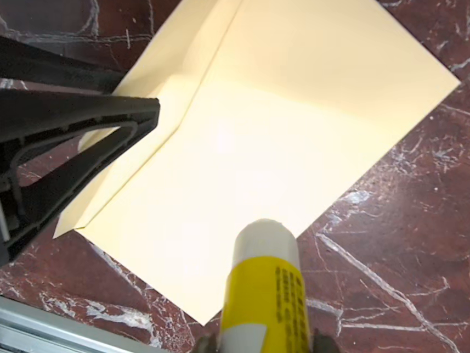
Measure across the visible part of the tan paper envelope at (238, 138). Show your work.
Actual size ≈ 12.6 cm
Endpoints: (146, 50), (318, 215)
Size in pixels = √((318 - 146)² + (215 - 50)²) = 238 px
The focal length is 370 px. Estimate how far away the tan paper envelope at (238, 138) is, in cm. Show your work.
Depth = focal length × actual size / size in pixels = 370 × 12.6 / 238 = 19.6 cm
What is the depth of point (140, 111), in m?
0.160
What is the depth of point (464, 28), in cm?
16.4
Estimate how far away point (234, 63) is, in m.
0.187
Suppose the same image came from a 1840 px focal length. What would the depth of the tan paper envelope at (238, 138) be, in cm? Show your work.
Depth = focal length × actual size / size in pixels = 1840 × 12.6 / 238 = 97.4 cm
